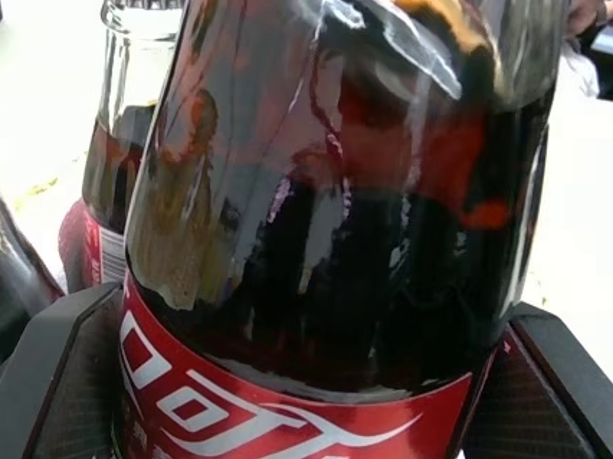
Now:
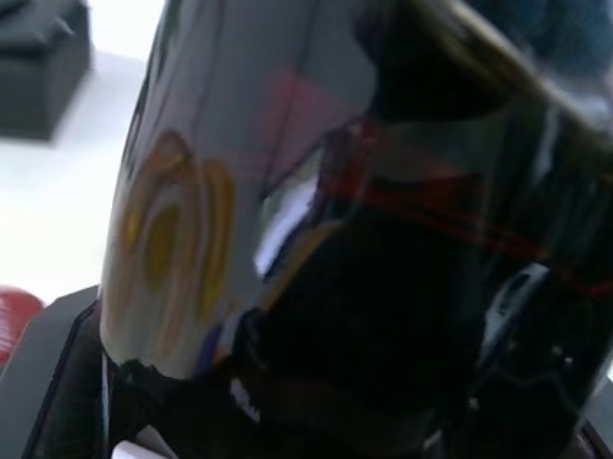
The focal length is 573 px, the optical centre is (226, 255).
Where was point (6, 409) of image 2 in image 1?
on the gripper
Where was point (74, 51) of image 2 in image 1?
out of view
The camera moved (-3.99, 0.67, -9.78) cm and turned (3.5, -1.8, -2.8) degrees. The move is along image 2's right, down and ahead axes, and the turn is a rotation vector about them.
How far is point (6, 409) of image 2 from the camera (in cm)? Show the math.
Same point in image 1: it moves with the camera, so can't triangulate
Depth by eye ≈ 6.3 cm
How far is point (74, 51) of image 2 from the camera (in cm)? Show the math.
Same point in image 1: out of view, so can't triangulate
Depth by eye ≈ 61.9 cm
